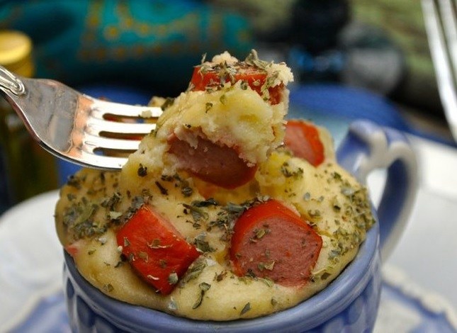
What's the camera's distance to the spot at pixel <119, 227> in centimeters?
Roughly 27.9 cm
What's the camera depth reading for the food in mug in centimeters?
Roughly 28.2 cm
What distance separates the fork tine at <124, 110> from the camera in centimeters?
Roughly 30.7 cm
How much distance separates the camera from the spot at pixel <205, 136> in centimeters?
Roughly 27.1 cm
